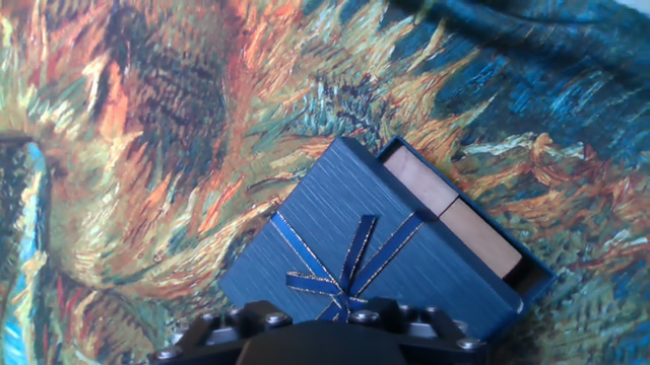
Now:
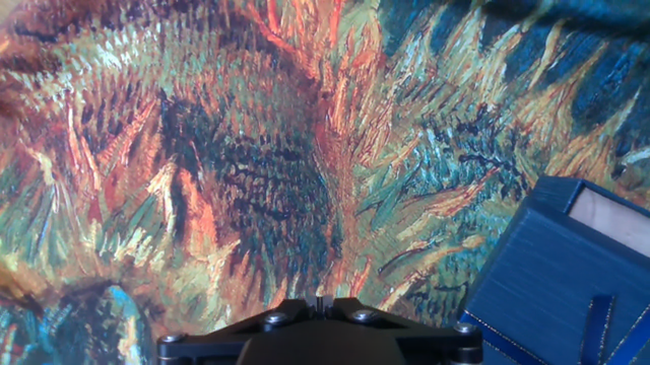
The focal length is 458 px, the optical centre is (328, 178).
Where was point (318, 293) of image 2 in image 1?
[193, 193]
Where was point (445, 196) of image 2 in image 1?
[317, 140]
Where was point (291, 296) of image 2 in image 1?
[171, 190]
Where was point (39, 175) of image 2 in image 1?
[1, 37]
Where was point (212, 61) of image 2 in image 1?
out of view
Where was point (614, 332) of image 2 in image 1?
[372, 245]
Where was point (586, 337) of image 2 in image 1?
[354, 247]
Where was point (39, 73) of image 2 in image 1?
out of view
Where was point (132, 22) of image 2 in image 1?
out of view
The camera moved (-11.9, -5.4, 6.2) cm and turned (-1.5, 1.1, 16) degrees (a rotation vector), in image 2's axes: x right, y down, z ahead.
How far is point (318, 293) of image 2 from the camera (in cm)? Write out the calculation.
In image 1: (193, 193)
Lens distortion: small
Corrected for the turn = (193, 193) rotated by (1.5, -1.1, -16) degrees = (191, 219)
Parallax in x = 191 - 318 = -127 px
Pixels from centre = 191 - 328 = -137 px
Depth = (focal length * move right - pixels from centre * move ahead) / parallax = (458 * (-11.9) - (-137) * 6.2) / (-127) = (-5450.2 - (-849.4)) / (-127) = -4600.8 / (-127) = 36.2 cm
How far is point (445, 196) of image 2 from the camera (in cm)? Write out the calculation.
In image 1: (317, 140)
Lens distortion: small
Corrected for the turn = (317, 140) rotated by (1.5, -1.1, -16) degrees = (297, 134)
Parallax in x = 297 - 445 = -148 px
Pixels from centre = 297 - 328 = -31 px
Depth = (focal length * move right - pixels from centre * move ahead) / parallax = (458 * (-11.9) - (-31) * 6.2) / (-148) = (-5450.2 - (-192.2)) / (-148) = -5258 / (-148) = 35.5 cm
